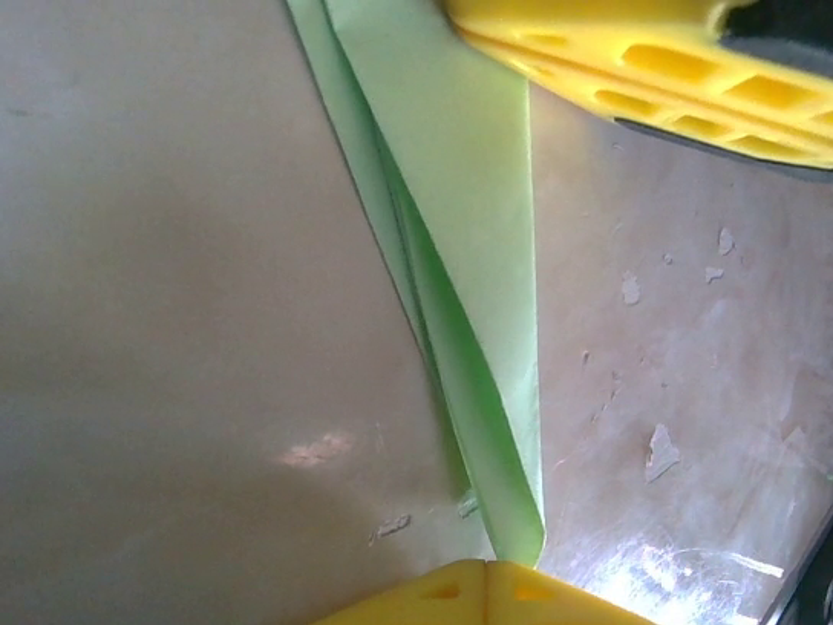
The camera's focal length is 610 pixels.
Tool tip moves 3 cm along its heading. Still short of the green paper at 426,115 afterwards? (yes/no)
No.
Sideways and up-down adjustment to point the claw at the green paper at 426,115 in cm? Count left and up as positive.
(+0.8, +6.8)
